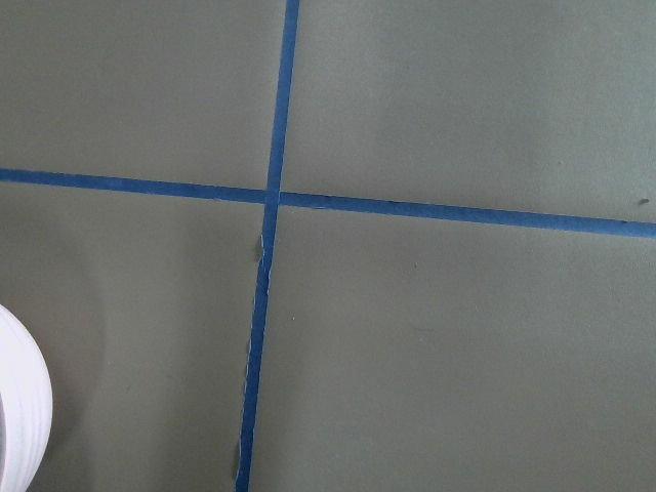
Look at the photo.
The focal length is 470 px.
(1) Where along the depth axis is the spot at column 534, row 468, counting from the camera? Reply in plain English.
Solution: Roughly 0.330 m from the viewpoint.
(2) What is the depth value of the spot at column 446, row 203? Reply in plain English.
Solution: Somewhere near 0.341 m.
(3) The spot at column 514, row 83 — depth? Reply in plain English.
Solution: About 0.340 m.
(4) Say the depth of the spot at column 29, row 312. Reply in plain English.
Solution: I'd estimate 0.364 m.
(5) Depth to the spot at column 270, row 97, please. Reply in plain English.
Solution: Maybe 0.355 m.
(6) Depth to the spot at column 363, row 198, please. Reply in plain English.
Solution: The depth is 0.346 m.
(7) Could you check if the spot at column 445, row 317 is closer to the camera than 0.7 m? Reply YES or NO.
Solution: YES
